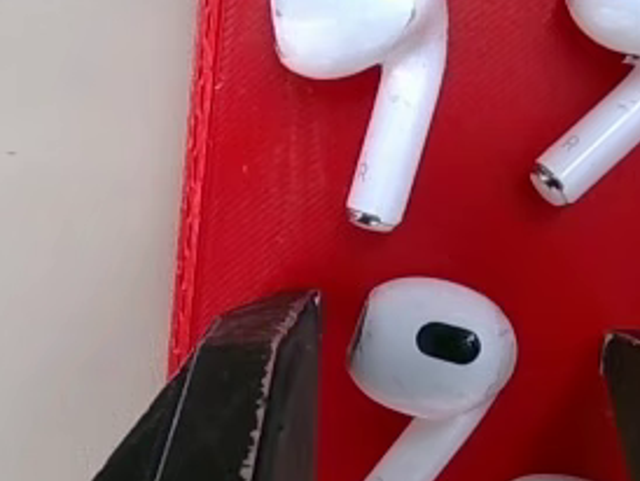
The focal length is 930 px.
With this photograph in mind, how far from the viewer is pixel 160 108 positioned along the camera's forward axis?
0.335 ft

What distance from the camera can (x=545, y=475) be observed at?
4.14 inches

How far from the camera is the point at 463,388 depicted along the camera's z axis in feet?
0.311

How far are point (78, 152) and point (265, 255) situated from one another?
0.023 metres

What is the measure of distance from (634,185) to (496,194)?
0.016 meters

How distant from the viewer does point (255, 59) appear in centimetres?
10.0

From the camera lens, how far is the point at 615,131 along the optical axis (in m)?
0.097

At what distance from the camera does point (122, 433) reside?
0.107 metres

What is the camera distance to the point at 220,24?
99 mm

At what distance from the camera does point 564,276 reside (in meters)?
0.104

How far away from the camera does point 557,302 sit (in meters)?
0.104

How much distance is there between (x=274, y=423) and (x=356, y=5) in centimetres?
4.0

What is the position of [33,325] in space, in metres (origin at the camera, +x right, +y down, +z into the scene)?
(-0.031, 0.010, 0.105)

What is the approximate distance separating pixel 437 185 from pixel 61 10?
44 millimetres

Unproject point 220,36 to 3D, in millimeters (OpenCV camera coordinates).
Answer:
(-10, -21, 100)

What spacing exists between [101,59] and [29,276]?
2.5 centimetres

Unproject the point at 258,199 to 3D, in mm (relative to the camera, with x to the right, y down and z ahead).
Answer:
(-6, -4, 102)

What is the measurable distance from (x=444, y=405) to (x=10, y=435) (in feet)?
0.163
